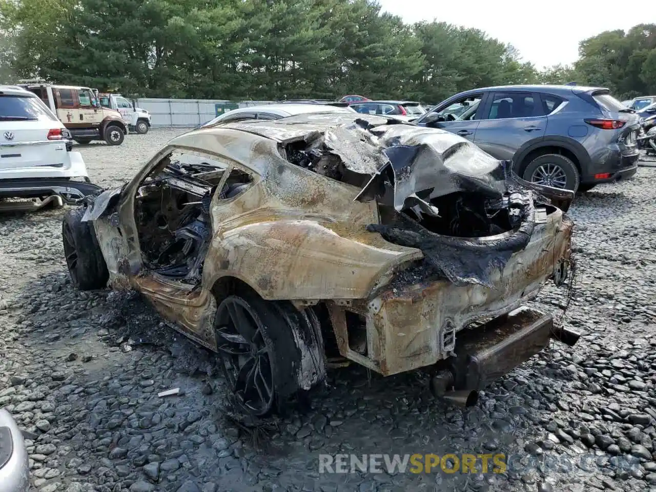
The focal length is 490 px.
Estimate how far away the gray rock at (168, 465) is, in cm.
242.4
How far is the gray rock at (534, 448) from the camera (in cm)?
247.5
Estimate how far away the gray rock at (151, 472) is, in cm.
238.7
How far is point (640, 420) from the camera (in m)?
2.672
